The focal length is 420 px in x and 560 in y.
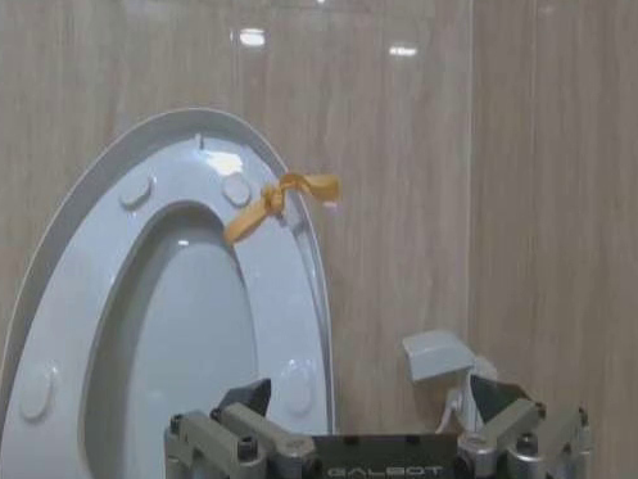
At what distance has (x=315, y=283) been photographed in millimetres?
506

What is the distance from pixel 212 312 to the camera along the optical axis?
557 millimetres

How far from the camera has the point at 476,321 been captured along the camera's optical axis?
2.537 ft

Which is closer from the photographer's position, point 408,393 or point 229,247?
point 229,247

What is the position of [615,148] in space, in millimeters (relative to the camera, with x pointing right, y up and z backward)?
(310, 72, -405)

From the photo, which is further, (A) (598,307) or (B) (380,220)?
(B) (380,220)

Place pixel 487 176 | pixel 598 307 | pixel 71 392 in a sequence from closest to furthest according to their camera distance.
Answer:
pixel 598 307 < pixel 71 392 < pixel 487 176

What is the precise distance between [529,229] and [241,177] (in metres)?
0.413

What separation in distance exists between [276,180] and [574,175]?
37.5 cm

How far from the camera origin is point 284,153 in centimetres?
83.6

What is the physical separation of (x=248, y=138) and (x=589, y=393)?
0.488m

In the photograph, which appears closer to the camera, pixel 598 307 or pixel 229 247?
pixel 598 307

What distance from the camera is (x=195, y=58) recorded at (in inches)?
32.58

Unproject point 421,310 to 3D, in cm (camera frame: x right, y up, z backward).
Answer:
(20.9, -10.8, -82.2)

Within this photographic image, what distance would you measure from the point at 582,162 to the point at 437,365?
348mm

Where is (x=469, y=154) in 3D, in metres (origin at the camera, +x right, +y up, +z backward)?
(0.310, 0.132, -0.834)

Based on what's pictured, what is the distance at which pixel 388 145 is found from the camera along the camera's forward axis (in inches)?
32.93

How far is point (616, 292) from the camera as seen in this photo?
0.394 meters

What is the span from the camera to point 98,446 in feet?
1.663

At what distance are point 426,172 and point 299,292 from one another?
43.8 centimetres

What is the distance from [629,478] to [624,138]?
10.00 inches

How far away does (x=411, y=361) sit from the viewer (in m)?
0.695

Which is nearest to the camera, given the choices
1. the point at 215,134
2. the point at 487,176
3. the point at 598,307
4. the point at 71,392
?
the point at 598,307
